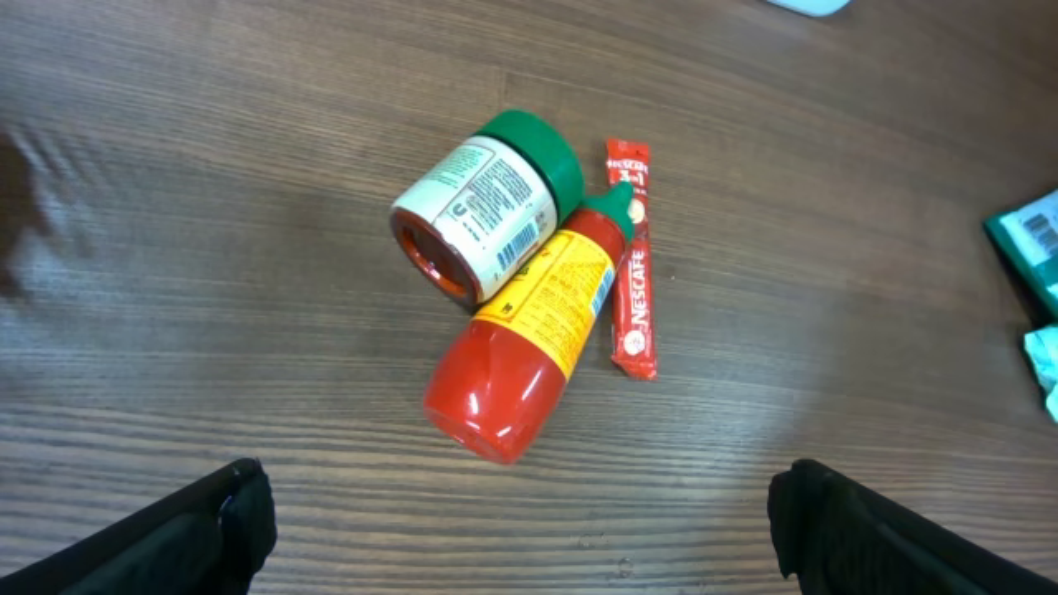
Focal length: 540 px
The physical width of the red sauce bottle at (505, 369) comes out to 1.9 inches.
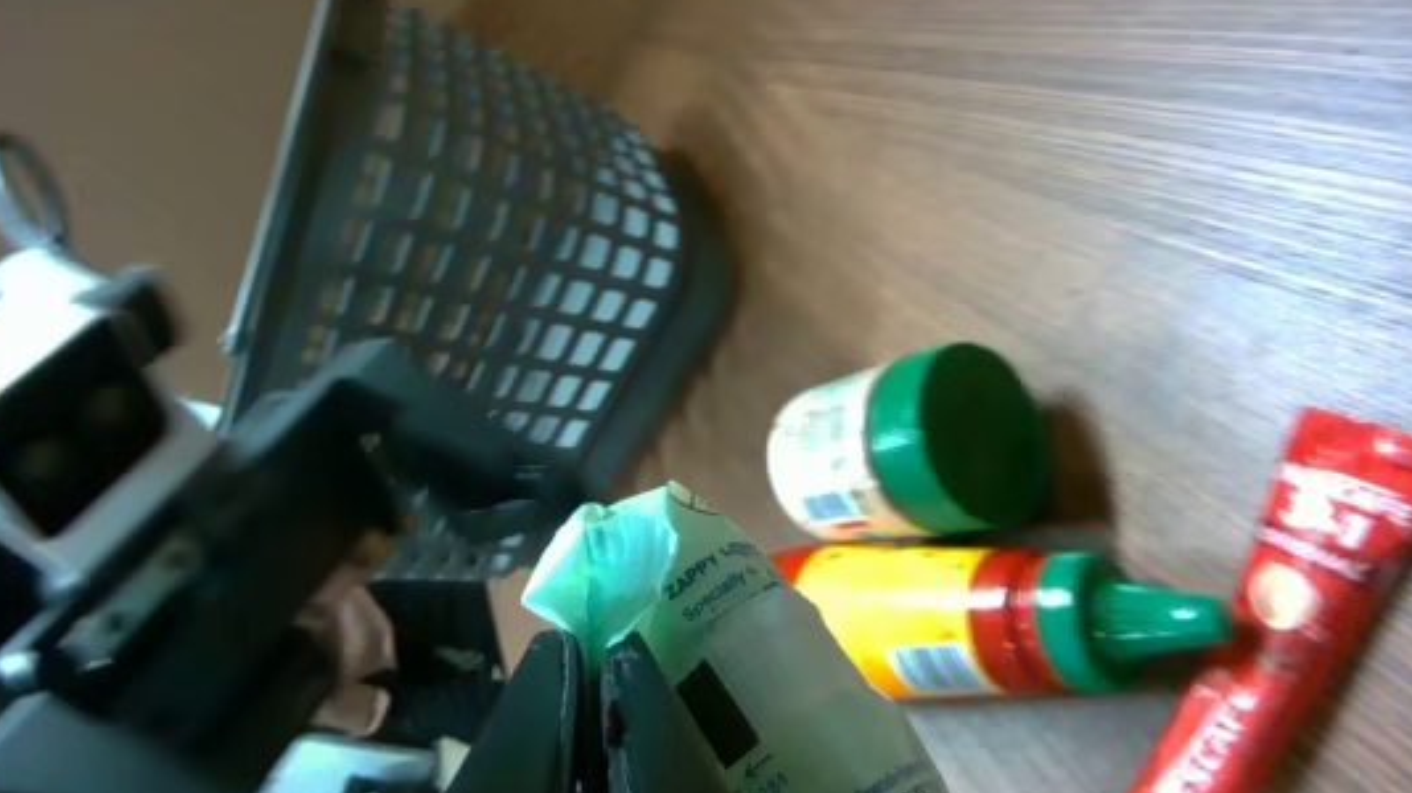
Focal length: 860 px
The physical width of the green-lidded jar at (910, 445) comes out to 2.4 inches.
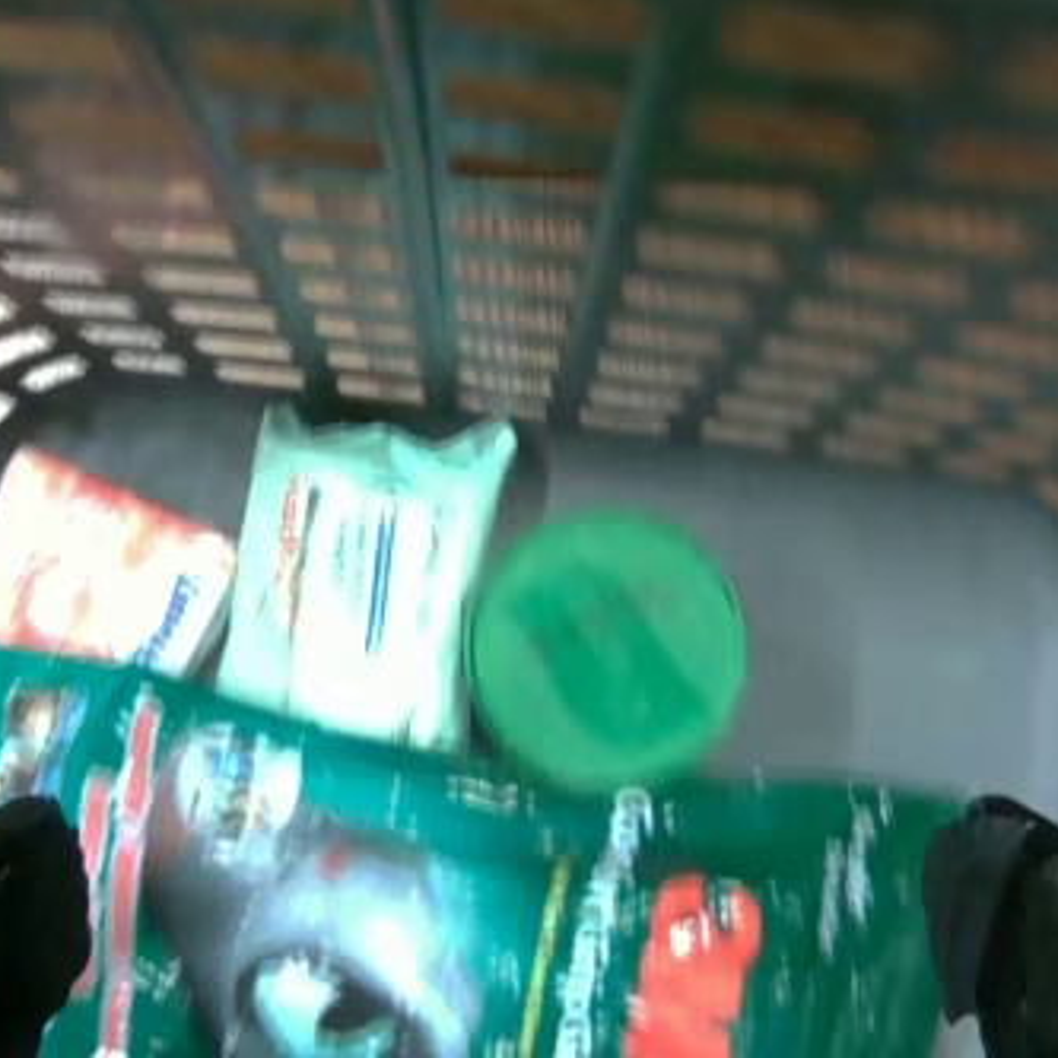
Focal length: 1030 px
The physical width of the green lid comes out to 2.5 inches.
